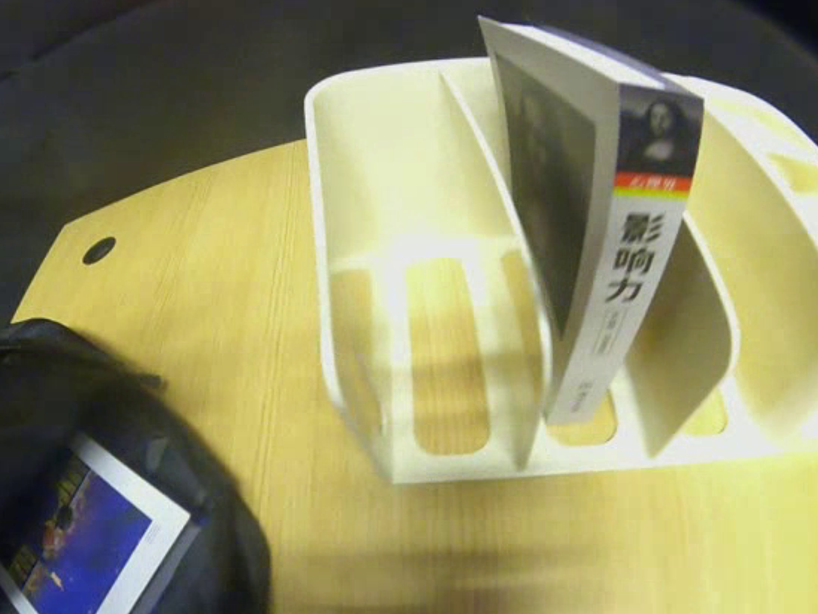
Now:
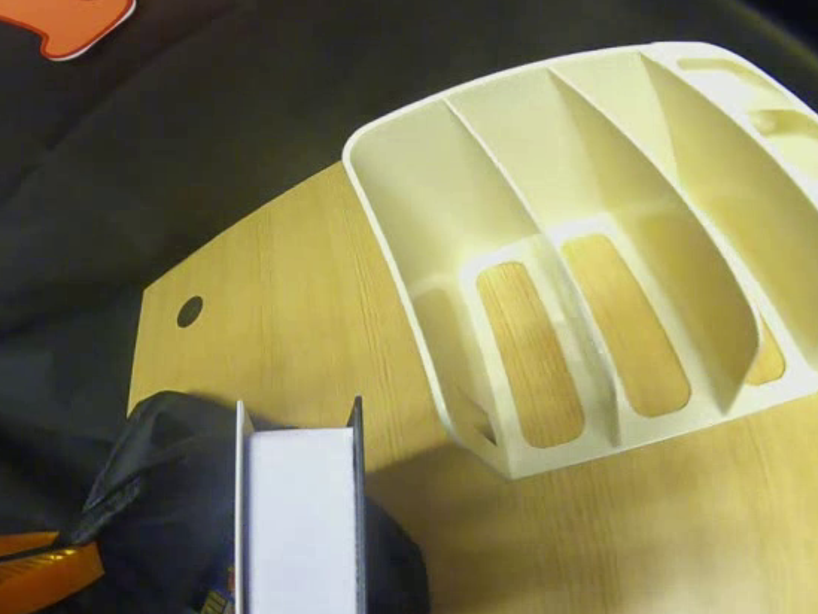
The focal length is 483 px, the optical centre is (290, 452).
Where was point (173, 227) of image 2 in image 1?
[116, 164]
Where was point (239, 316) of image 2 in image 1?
[145, 263]
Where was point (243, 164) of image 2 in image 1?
[211, 115]
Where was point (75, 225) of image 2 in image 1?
[23, 140]
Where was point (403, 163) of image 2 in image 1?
[367, 123]
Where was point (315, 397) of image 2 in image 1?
[195, 355]
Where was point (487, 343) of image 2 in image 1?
[400, 334]
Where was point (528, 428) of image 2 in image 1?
[422, 431]
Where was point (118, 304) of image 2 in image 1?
[34, 231]
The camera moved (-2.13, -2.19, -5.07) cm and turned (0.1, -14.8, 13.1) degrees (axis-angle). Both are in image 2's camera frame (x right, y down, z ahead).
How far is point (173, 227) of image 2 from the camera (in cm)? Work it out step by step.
Match in image 1: (116, 164)
Lens distortion: too large to triangulate
Estimated depth ≈ 64.0 cm
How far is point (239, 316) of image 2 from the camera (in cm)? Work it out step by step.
Match in image 1: (145, 263)
Lens distortion: too large to triangulate
Estimated depth ≈ 58.9 cm
